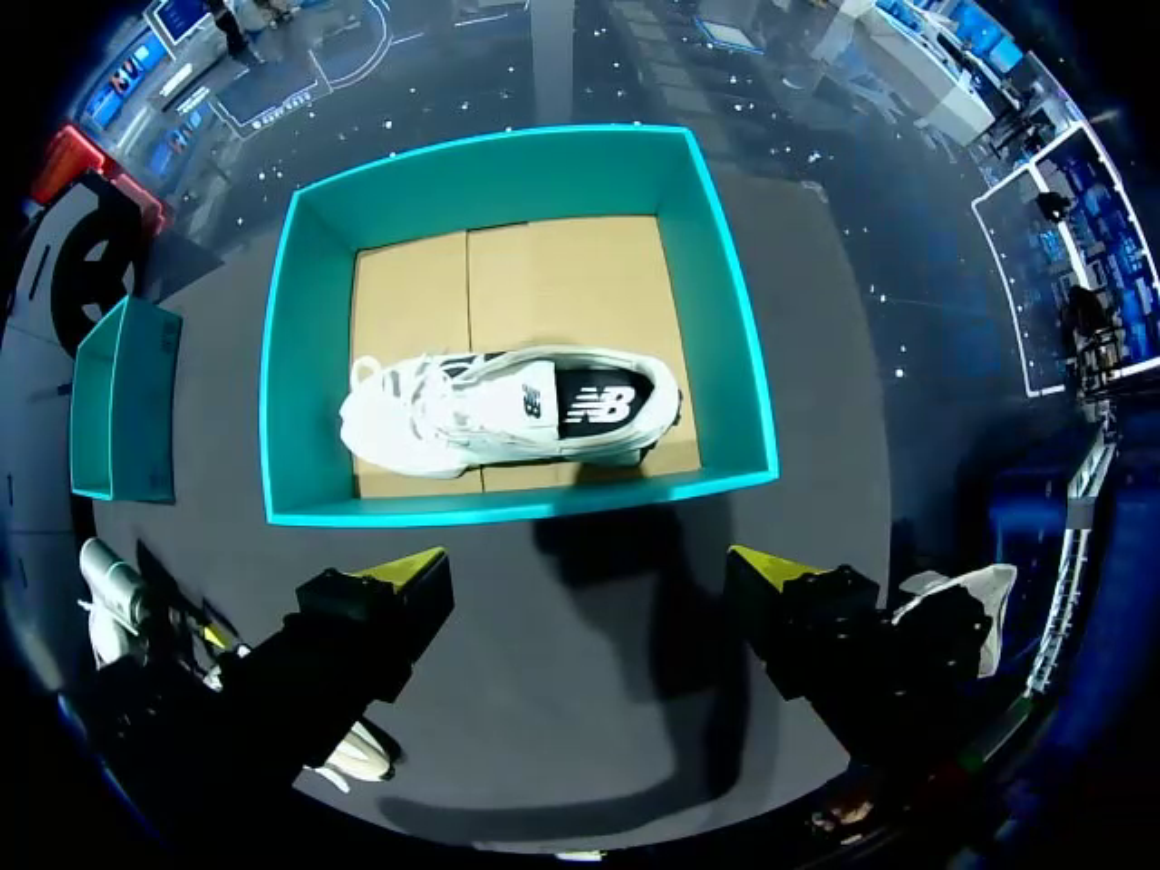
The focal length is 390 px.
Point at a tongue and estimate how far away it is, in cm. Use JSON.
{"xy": [513, 403], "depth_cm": 25.8}
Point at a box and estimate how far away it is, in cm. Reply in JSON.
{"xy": [481, 222], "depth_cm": 36.5}
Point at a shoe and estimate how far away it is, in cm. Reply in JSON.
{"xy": [425, 415], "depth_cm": 26.8}
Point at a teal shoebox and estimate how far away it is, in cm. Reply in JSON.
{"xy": [550, 173], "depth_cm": 30.3}
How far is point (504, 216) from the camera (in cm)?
36.2
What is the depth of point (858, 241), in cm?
44.8
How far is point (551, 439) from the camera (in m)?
0.256
